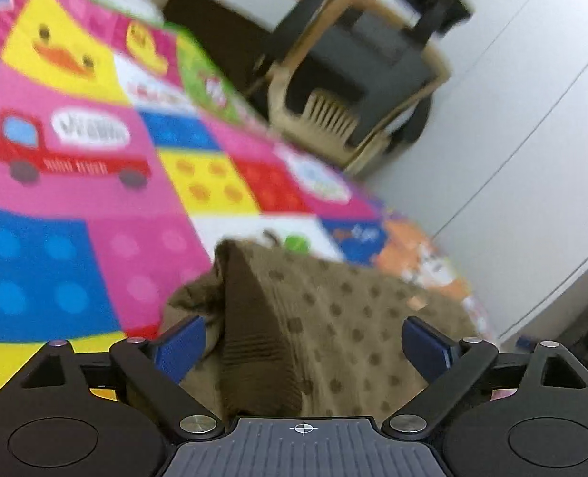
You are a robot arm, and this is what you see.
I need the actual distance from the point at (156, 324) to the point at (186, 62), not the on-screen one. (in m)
about 0.651 m
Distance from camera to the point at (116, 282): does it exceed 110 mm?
yes
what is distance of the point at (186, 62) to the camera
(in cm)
about 67.4 cm
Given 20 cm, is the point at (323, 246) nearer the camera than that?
no
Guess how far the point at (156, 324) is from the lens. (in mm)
about 208 mm
